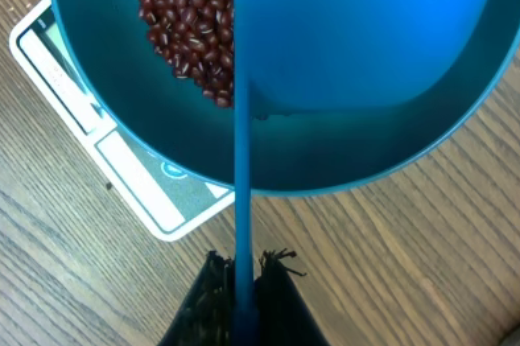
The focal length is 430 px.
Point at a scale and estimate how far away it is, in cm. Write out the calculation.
Position in the image: (173, 200)
Edges: (16, 25), (201, 223)
Apparent size = sqrt((201 - 16)^2 + (223 - 25)^2) = 271 px
Actual size ≈ 15.3 cm
Distance from the camera = focal length * actual size / apparent size = 430 * 15.3 / 271 = 24.3 cm
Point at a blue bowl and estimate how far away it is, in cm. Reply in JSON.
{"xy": [322, 152], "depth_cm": 17.7}
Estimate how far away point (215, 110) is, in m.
0.204
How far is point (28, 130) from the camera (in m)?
0.261
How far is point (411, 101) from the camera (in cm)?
17.0
